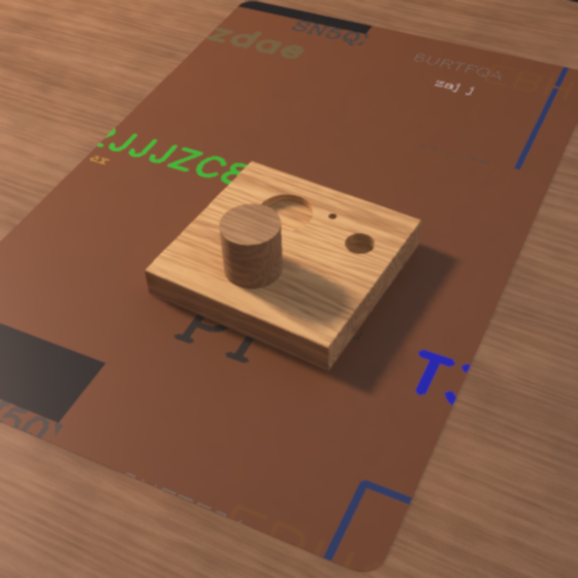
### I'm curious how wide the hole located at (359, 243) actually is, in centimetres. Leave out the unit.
1.7

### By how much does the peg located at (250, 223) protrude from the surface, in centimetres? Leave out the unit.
3.1

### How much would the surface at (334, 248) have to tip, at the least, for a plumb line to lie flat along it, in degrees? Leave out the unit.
90

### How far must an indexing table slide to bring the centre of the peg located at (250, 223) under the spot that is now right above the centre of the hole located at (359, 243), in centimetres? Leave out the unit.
6.0

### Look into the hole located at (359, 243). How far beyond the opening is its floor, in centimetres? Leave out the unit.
1.1

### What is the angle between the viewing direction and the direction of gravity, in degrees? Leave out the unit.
44

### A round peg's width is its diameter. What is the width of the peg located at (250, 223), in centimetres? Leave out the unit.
3.1

